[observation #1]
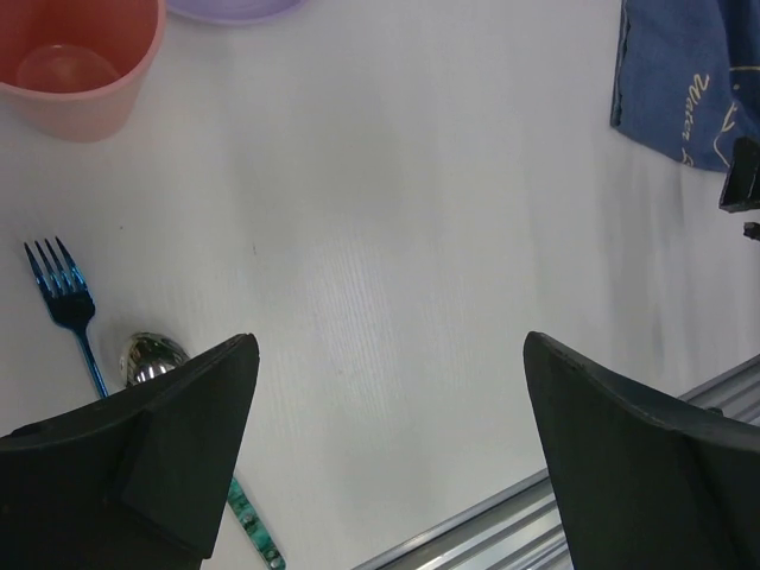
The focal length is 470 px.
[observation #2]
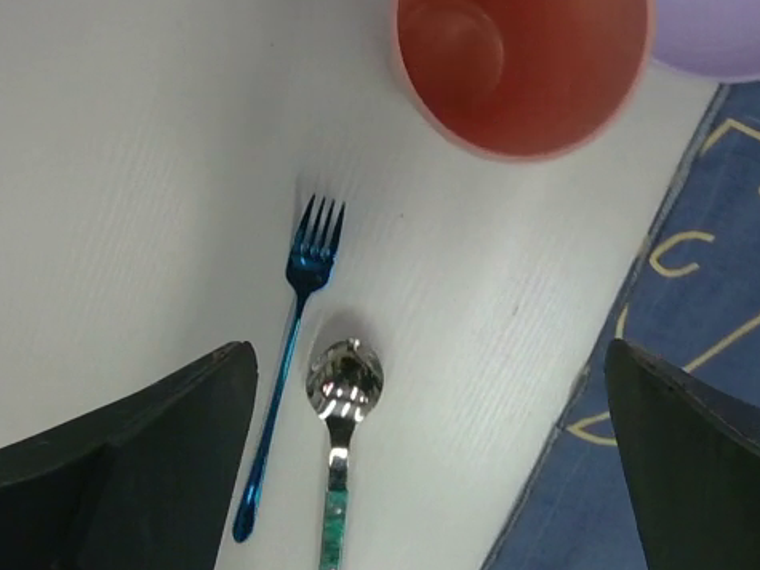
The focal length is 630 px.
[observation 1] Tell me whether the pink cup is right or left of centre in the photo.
left
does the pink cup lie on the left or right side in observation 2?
right
